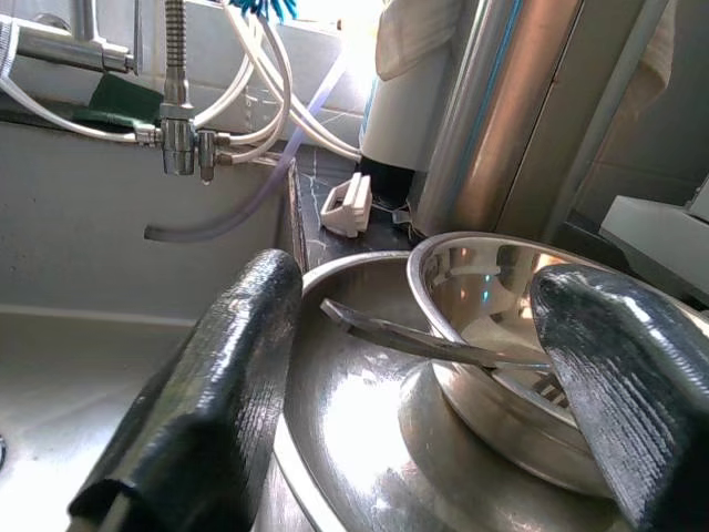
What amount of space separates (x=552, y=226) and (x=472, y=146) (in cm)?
8.5

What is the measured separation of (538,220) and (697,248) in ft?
0.832

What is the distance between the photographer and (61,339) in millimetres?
502

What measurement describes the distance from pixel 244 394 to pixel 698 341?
0.213 feet

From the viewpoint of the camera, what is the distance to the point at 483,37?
0.927 feet

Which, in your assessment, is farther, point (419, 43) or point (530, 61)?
point (419, 43)

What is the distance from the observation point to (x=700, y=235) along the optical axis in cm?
44.7

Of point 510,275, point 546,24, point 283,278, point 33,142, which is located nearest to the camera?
point 283,278

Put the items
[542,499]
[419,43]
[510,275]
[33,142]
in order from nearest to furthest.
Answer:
[542,499], [510,275], [419,43], [33,142]

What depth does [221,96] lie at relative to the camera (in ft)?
1.590

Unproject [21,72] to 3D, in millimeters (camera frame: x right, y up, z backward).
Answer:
(-328, 185, -435)

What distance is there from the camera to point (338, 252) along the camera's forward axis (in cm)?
30.2

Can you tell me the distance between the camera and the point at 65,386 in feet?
1.486

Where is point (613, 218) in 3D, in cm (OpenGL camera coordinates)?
(32.7, 5.3, -55.6)

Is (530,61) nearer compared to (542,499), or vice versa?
(542,499)

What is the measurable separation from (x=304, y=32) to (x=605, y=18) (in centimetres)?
30.9

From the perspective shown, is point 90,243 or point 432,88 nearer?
point 432,88

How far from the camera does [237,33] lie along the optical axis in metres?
0.394

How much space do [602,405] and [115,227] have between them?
1.695 ft

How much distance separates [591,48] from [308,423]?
0.881 ft

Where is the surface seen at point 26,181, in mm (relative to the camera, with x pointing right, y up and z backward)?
(-335, 81, -450)

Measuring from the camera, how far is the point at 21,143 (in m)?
0.431

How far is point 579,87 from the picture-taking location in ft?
0.903
